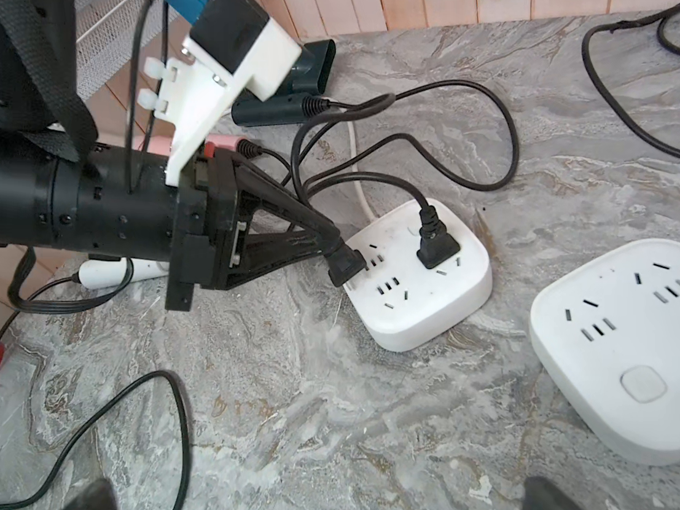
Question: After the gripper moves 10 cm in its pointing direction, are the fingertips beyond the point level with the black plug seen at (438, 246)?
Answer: no

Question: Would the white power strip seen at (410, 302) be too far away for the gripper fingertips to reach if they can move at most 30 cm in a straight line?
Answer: no

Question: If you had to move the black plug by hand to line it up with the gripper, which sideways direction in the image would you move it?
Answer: left

